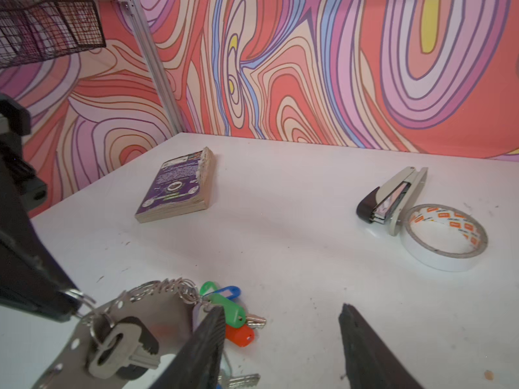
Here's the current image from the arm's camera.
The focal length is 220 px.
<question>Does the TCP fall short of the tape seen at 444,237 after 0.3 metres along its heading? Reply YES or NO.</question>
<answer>NO</answer>
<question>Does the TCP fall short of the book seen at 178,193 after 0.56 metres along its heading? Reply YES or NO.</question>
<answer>NO</answer>
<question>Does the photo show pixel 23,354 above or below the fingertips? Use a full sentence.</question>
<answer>Pixel 23,354 appears below the fingertips in the photo.</answer>
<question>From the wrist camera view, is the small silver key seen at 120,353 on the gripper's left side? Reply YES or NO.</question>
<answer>YES</answer>
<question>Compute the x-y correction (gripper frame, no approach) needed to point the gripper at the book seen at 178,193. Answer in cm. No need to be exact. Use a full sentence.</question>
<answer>In the gripper's own frame, pointing the fingers straight at the book seen at 178,193 calls for a shift of 19 centimetres left and 10 centimetres down.</answer>
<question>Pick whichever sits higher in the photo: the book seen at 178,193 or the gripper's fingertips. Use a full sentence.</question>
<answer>In the photo, the book seen at 178,193 appears higher than the gripper's fingertips.</answer>
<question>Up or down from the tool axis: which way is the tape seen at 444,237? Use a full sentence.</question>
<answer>In the end effector's frame, pointing straight at the tape seen at 444,237 requires the gripper to move down.</answer>
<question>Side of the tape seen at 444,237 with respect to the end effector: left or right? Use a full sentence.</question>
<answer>To reach the tape seen at 444,237, the hand has to go right.</answer>
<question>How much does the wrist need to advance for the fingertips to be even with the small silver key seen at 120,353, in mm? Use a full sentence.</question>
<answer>Counting only the direction the gripper points, the small silver key seen at 120,353 is ahead of the jaw tips by 6 millimetres.</answer>
